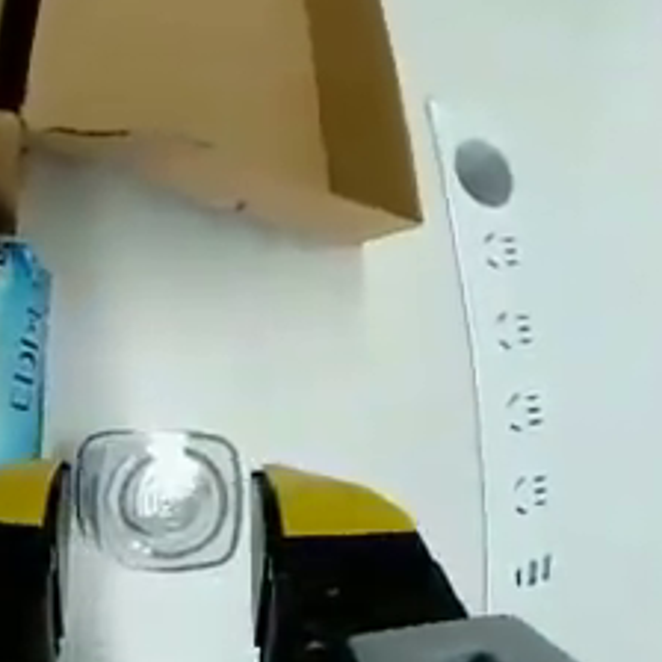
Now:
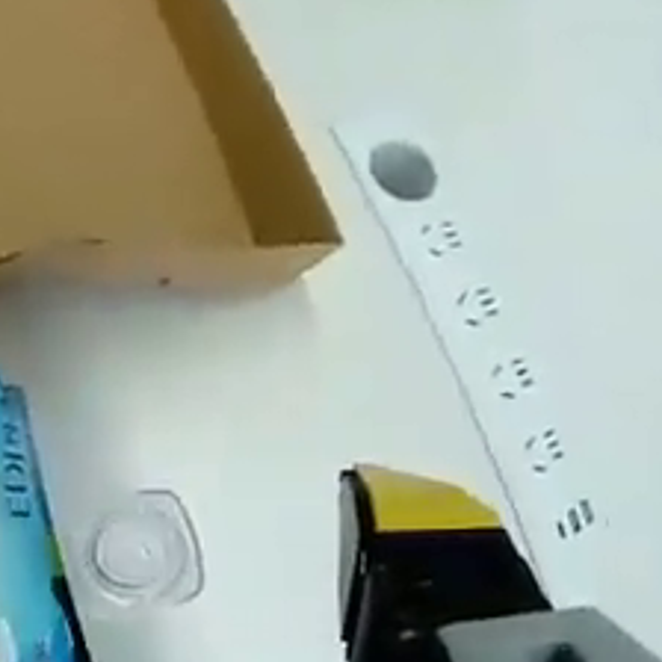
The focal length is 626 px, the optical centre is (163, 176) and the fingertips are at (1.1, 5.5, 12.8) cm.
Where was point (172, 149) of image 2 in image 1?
[272, 75]
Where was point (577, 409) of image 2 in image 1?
[573, 461]
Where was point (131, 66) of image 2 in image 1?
out of view
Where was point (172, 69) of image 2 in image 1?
out of view
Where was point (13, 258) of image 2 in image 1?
[113, 135]
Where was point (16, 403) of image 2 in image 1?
[44, 287]
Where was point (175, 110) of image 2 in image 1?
[284, 37]
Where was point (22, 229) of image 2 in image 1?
[119, 108]
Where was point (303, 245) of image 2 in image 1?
[380, 212]
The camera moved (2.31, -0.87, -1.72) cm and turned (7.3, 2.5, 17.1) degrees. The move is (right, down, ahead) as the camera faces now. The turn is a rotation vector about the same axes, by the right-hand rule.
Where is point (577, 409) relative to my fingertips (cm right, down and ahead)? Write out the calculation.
Same point in image 1: (573, 461)
Lens distortion: too large to triangulate
Estimated depth ≈ 25.8 cm
Right of the camera ≈ 21.6 cm
Down from the camera ≈ 12.2 cm
From the fingertips = (right, down, depth) - fingertips = (21.6, 12.2, 25.8) - (1.1, 5.5, 12.8) = (20.5, 6.7, 13.0) cm
Between the fingers? no
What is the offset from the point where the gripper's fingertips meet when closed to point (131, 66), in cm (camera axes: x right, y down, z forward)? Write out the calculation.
Same point in image 1: out of view, so can't triangulate
Estimated depth ≈ 31.5 cm
Right of the camera = (x - centre x) · depth / focal length = (131 - 163) · 31.5 / 626 = -1.6 cm
Down from the camera = (y - centre y) · depth / focal length = (66 - 176) · 31.5 / 626 = -5.5 cm
From the fingertips = (right, down, depth) - fingertips = (-1.6, -5.5, 31.5) - (1.1, 5.5, 12.8) = (-2.7, -11.0, 18.7) cm
Between the fingers? no
